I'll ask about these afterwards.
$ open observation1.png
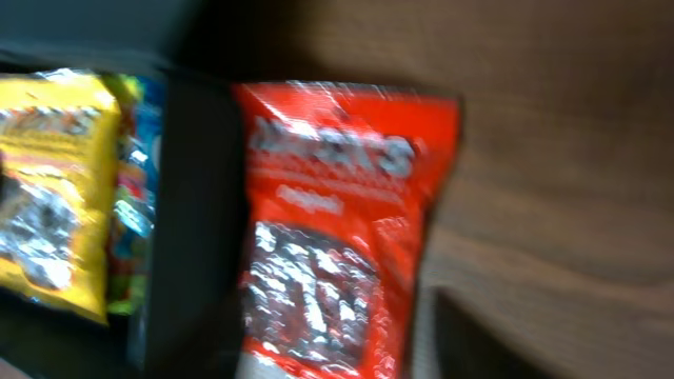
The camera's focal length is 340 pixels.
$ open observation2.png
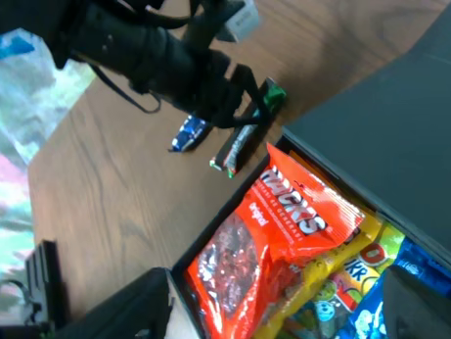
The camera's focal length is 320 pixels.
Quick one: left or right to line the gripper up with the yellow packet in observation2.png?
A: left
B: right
B
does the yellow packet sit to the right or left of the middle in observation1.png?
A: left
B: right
A
